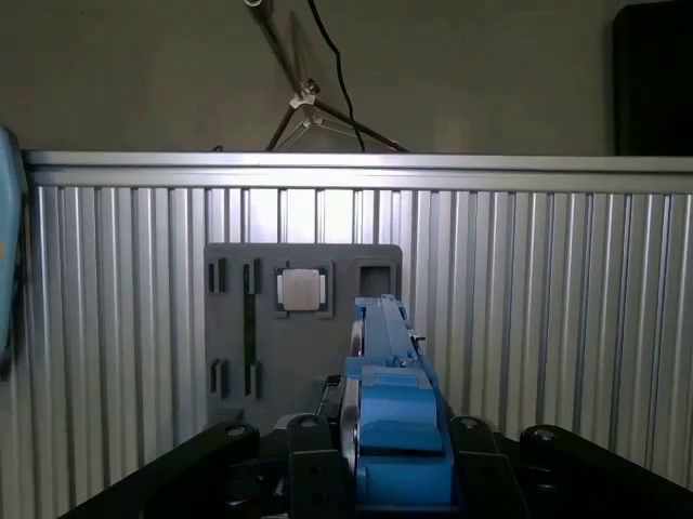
Ranking the disk seen at (395, 415) and the surface at (501, 49) by depth, the farther comes out as the surface at (501, 49).
By my estimate, the surface at (30, 284) is 456 millimetres from the camera.
The real-world distance between the disk seen at (395, 415) and the surface at (445, 128) is approximately 1191 millimetres.
The range from the camera to the surface at (87, 362) is 463 millimetres.
In this photo, of the surface at (445, 128) and the surface at (364, 414), the more distant one is the surface at (445, 128).
